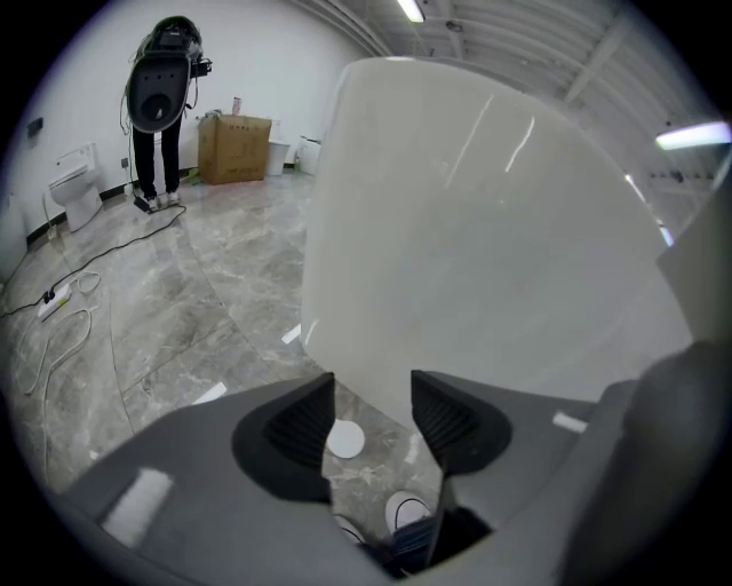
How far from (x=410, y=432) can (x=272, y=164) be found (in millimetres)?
2551

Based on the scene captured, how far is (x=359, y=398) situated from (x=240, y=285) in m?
0.525

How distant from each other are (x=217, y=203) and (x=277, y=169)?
3.920ft

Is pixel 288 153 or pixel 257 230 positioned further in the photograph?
pixel 288 153

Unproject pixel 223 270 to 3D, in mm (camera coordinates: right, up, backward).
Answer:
(-544, 78, -526)

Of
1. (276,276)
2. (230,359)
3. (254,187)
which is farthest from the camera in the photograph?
(254,187)

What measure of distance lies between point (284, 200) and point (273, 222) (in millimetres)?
448

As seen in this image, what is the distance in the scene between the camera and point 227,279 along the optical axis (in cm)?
50.6

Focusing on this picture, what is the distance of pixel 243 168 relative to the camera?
121.6cm

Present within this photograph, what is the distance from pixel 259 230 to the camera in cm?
77.6

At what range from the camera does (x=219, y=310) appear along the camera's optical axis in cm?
42.1

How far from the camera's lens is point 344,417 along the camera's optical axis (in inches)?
14.07

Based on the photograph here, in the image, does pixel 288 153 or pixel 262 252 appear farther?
pixel 288 153

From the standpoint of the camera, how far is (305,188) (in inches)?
62.69

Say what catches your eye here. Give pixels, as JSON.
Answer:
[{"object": "round white cap", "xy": [345, 438]}]

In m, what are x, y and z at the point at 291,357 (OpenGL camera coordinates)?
(-0.208, -0.175, -0.416)

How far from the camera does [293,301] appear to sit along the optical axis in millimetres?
546

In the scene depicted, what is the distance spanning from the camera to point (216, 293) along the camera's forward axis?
45.5 cm
